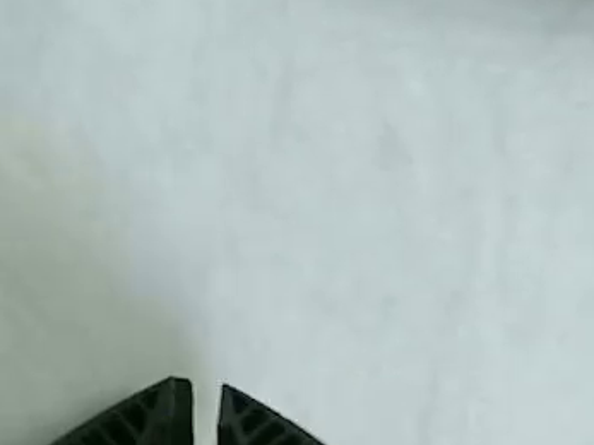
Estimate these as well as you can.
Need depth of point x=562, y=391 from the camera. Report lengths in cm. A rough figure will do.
14
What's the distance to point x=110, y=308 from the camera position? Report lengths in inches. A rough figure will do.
5
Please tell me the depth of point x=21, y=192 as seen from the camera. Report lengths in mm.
124
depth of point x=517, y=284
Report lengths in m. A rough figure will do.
0.14
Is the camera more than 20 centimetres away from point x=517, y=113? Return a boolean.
false
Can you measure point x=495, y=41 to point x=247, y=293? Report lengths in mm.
61
